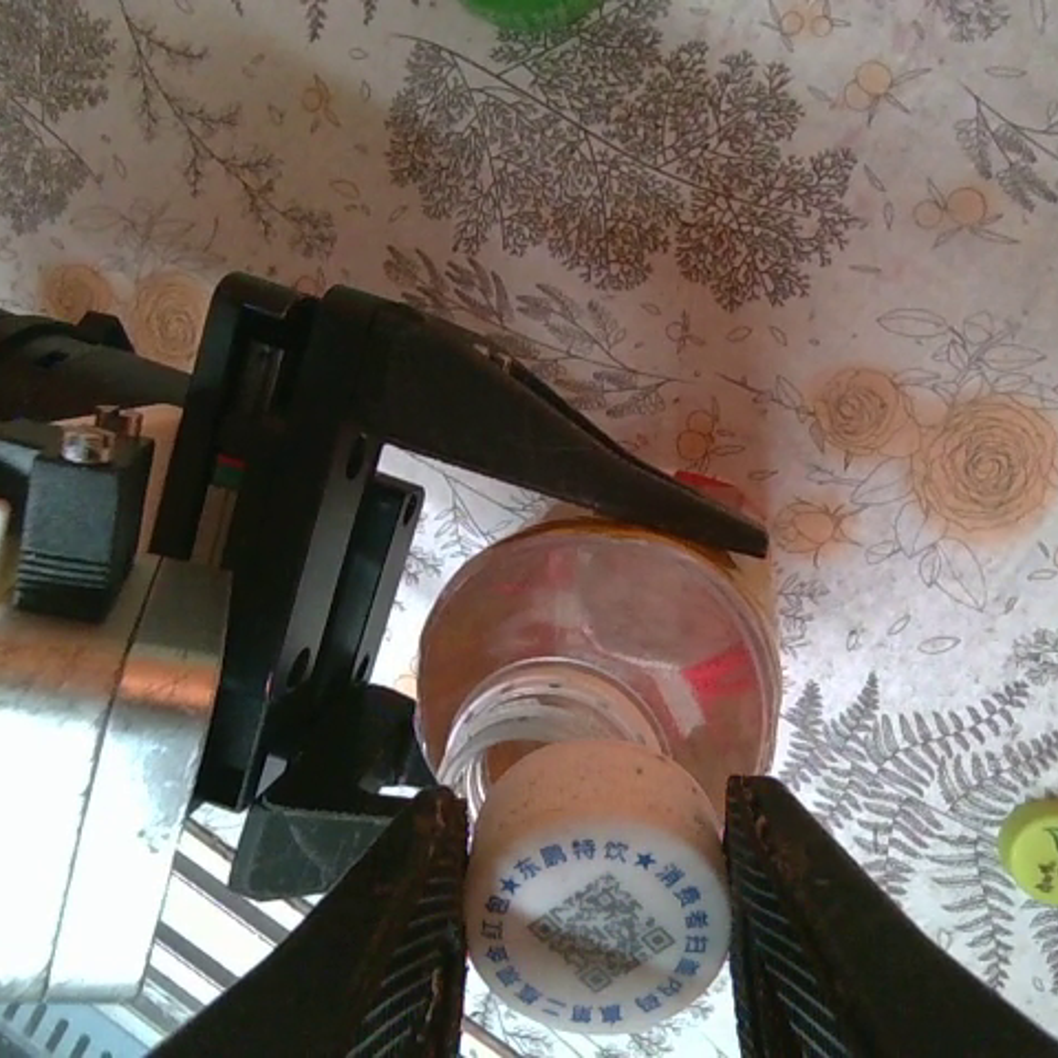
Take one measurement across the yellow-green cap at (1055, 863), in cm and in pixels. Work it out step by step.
Real size ~ 3.2 cm
Edge pixels: (1055, 799), (1055, 904)
Size in pixels = 904 - 799 = 105 px
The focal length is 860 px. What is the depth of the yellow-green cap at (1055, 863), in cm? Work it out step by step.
Distance = focal length * real size / size in pixels = 860 * 3.2 / 105 = 26.2 cm
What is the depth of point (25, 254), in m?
0.32
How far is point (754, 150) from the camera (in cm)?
26.4
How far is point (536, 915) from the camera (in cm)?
8.6
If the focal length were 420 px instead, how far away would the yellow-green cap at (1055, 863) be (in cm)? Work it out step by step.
Distance = focal length * real size / size in pixels = 420 * 3.2 / 105 = 12.8 cm
